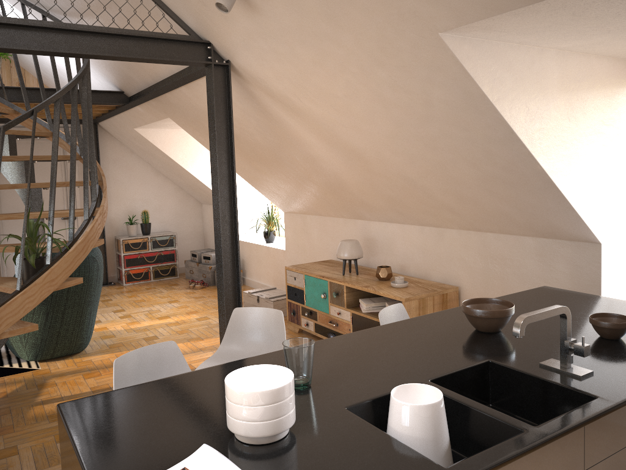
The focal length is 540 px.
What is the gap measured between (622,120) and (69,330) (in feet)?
15.0

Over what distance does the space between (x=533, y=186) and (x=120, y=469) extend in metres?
2.65

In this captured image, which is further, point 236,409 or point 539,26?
point 539,26

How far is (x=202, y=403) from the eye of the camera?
1.62m

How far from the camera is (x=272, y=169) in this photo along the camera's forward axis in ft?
17.7

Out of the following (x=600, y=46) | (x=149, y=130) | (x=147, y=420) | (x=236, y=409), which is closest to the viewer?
(x=236, y=409)

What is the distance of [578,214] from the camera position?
314cm

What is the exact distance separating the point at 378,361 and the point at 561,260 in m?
2.13

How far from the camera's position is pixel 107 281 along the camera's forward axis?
797 cm

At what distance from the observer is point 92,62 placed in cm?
553

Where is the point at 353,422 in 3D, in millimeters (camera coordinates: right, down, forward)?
(110, 567, 1460)

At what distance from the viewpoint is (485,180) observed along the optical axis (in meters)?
3.37

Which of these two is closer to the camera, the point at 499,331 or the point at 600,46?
the point at 499,331

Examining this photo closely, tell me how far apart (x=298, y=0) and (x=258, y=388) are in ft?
6.75

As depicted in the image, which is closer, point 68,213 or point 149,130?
point 68,213

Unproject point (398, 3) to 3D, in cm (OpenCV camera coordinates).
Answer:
(38, -94, 244)

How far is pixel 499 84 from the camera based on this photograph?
8.89 ft

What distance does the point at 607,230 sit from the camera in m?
3.31

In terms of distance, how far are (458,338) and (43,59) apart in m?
6.18

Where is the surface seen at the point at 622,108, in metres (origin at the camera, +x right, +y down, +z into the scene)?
(1.91, -0.64, 3.33)

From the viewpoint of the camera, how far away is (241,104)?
4.39 metres

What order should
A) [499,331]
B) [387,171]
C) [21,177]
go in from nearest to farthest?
1. [499,331]
2. [387,171]
3. [21,177]

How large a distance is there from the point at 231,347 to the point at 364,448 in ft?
5.55
